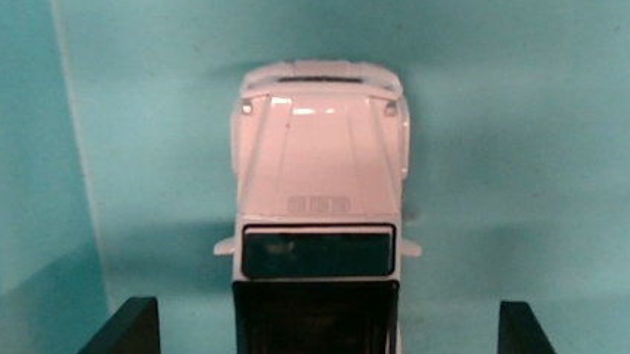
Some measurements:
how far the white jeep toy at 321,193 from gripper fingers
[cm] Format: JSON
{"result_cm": 3.9}
